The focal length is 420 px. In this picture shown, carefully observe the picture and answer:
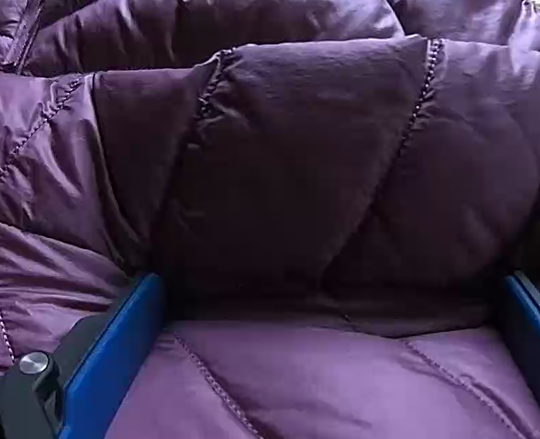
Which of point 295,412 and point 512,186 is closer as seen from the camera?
point 295,412

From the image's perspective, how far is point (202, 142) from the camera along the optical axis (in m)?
0.108

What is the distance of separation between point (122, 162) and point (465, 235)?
9.6cm

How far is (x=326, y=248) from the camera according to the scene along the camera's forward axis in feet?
0.351

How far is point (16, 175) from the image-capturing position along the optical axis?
0.370 ft

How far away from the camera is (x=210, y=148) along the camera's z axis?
108 millimetres

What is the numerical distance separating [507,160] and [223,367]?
0.291 ft

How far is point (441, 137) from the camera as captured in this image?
9.9 cm

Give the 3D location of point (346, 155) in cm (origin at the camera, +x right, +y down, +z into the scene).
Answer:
(1.9, -1.6, 10.1)

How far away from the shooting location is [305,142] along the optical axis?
10.3 cm

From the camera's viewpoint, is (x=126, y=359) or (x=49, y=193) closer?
(x=126, y=359)

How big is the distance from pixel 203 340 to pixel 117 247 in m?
0.039

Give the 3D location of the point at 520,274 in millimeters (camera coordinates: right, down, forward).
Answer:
(67, 17, 100)

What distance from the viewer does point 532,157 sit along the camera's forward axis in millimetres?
98

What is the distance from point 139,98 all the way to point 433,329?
104 millimetres

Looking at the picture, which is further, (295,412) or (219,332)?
(219,332)

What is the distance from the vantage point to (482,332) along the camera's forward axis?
10.1 cm

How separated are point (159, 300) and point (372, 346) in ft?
0.191

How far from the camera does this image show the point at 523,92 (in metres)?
0.097

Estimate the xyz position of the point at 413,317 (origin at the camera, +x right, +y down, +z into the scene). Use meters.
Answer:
(0.038, 0.028, 0.110)
